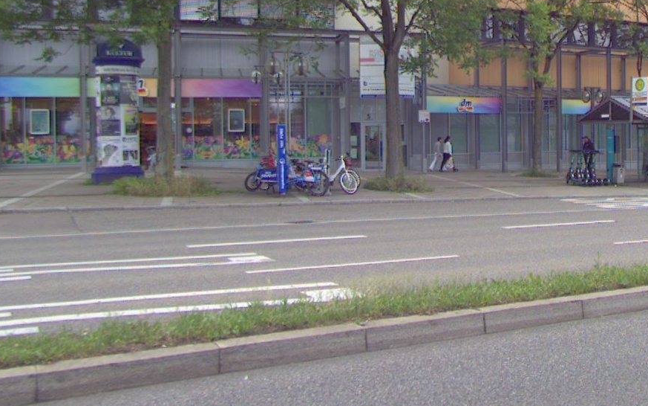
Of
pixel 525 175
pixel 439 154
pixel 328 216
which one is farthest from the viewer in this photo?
pixel 439 154

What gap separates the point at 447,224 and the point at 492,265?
5017 mm

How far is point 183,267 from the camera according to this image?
30.2ft

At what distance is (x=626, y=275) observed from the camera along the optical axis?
6436mm

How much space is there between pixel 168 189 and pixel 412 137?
16815 millimetres

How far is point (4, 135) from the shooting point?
31.1 metres

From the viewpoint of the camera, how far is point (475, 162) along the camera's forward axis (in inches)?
1382

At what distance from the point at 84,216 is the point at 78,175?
9305 mm

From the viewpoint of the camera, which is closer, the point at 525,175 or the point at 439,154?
the point at 525,175

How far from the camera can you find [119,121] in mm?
23045

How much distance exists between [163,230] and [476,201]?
8.92m

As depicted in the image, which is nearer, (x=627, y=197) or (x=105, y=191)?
(x=105, y=191)

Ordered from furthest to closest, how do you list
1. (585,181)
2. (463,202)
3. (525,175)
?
(525,175) → (585,181) → (463,202)

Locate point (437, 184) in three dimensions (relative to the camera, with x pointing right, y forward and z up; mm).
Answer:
(3568, 22814, 535)

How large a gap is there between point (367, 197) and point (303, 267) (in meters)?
10.6

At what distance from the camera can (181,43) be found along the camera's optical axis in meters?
31.8

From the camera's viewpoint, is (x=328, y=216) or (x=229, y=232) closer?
(x=229, y=232)

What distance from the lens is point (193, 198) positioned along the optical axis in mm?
17813

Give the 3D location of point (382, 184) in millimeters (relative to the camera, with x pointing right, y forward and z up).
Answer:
(1802, 22317, 518)

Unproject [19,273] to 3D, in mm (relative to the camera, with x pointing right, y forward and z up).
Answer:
(-3321, 8913, -723)

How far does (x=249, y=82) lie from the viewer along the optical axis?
30.1m

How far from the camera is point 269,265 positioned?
9.10 metres

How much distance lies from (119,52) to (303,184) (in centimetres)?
687
